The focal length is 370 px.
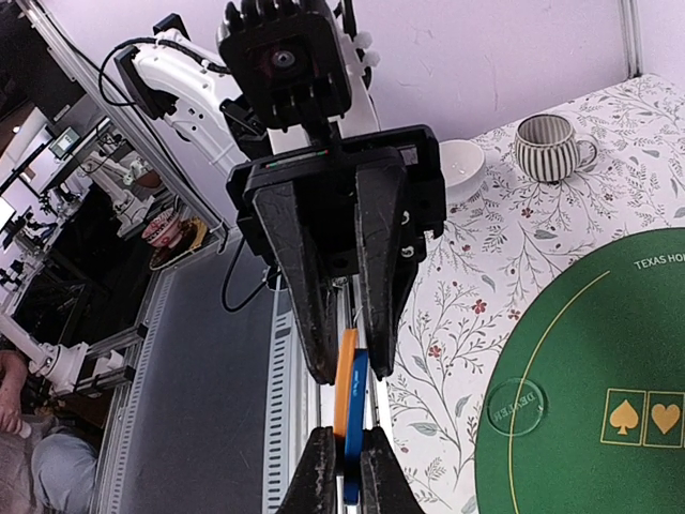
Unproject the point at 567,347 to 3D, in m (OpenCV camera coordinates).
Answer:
(0.238, 0.099, 0.331)

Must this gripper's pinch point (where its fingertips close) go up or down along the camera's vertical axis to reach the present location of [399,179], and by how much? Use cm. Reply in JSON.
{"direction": "up", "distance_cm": 8.2}

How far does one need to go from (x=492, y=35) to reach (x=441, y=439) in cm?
65.9

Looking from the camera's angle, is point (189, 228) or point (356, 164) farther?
point (189, 228)

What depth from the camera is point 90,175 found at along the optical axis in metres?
1.053

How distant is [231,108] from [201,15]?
1.326ft

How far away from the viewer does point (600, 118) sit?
50.7 centimetres

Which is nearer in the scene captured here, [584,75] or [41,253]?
[584,75]

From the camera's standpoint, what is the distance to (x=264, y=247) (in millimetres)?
185

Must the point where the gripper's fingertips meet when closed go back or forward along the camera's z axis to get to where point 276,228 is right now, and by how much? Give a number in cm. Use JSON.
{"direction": "forward", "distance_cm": 4.7}

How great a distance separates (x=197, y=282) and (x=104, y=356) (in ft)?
1.135

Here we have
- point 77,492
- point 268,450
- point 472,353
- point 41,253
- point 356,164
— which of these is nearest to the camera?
point 356,164

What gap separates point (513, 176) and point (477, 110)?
216mm

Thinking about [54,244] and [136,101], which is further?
[54,244]

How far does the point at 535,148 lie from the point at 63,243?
3800 millimetres

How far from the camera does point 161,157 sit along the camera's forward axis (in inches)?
26.71

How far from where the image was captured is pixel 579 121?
0.528 metres

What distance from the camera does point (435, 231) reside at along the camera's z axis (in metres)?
0.182

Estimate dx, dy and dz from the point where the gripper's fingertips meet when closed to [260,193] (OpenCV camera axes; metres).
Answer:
(-0.037, -0.078, 0.056)

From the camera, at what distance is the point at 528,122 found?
0.480 metres

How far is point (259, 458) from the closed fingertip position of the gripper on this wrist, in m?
0.403

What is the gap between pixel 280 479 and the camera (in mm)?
385

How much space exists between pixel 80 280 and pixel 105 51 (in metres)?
3.280

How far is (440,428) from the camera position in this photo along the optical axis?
348 millimetres

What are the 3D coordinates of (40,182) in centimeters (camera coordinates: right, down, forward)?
(-324.9, -77.3, 290.1)

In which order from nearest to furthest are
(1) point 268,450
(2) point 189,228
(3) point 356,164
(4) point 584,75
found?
(3) point 356,164 < (1) point 268,450 < (4) point 584,75 < (2) point 189,228

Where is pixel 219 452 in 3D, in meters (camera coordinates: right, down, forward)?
(-0.178, 0.281, 0.449)
